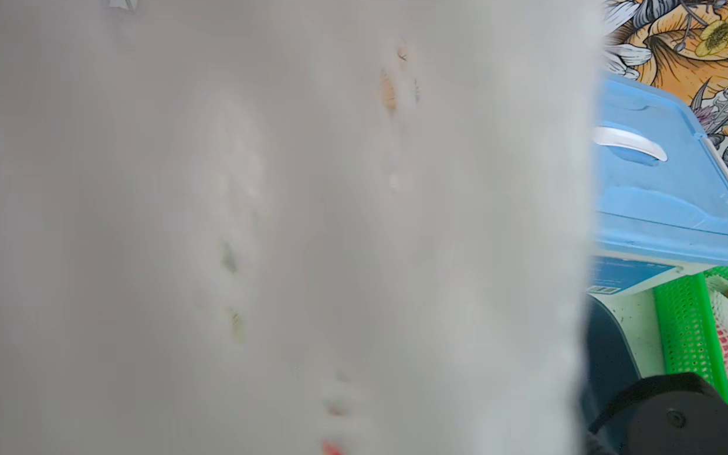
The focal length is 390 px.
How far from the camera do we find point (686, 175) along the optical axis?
0.409m

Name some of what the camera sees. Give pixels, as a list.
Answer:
- white foam net (219,221)

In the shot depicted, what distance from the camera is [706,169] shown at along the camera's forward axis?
0.428 meters

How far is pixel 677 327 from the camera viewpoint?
0.481 metres

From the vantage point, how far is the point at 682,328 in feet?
1.557

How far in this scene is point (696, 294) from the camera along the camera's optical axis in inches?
17.98

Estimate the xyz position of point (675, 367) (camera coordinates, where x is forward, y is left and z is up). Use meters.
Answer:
(0.475, -0.395, -0.166)

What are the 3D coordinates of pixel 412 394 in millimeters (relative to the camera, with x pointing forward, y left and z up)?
(111, -14, -42)

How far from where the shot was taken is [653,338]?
51.7 cm

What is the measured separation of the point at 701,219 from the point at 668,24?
0.279 m

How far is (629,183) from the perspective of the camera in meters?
0.369

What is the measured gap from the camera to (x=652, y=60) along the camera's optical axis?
525 mm
